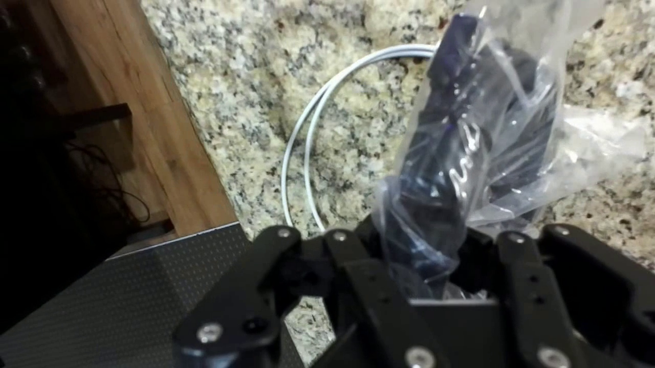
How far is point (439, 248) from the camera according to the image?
4.93 inches

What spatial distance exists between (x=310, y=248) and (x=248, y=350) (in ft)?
0.133

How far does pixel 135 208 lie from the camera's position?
4.587ft

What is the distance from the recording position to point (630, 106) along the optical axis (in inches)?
8.17

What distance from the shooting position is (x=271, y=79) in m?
0.235

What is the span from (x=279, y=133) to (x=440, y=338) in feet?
0.608

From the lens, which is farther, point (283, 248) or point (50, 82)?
point (50, 82)

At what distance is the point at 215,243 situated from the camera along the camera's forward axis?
1.361 metres

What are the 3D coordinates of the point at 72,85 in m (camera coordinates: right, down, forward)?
(-0.853, -0.330, 1.246)

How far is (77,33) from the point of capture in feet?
3.863

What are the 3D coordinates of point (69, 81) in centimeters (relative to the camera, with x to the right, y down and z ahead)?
(-86.1, -34.2, 124.1)

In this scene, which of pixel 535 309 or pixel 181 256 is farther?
pixel 181 256

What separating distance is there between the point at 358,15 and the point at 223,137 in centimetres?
11.6

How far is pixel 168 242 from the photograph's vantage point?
140.1 cm

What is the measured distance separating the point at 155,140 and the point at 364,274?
1.337 metres

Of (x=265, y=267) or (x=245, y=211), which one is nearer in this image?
(x=265, y=267)

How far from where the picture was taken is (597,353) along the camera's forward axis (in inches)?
3.07

